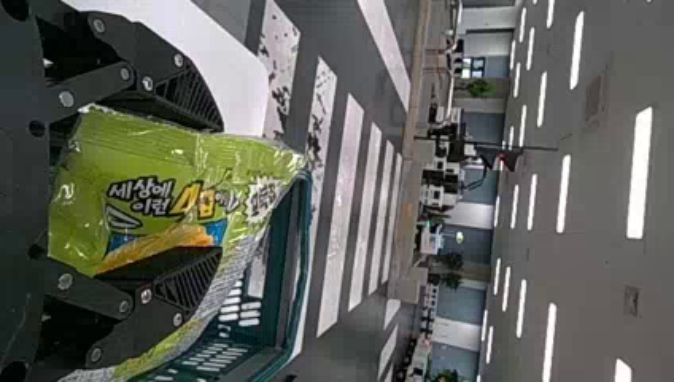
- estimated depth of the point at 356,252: 4066mm.
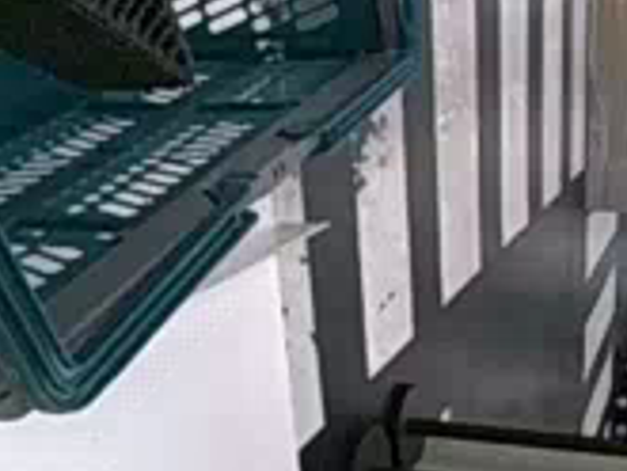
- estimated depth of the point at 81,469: 469mm.
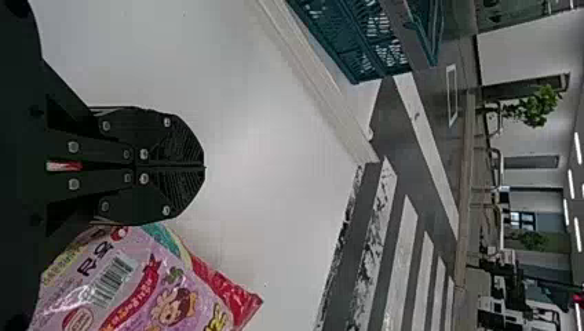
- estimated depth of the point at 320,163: 509mm.
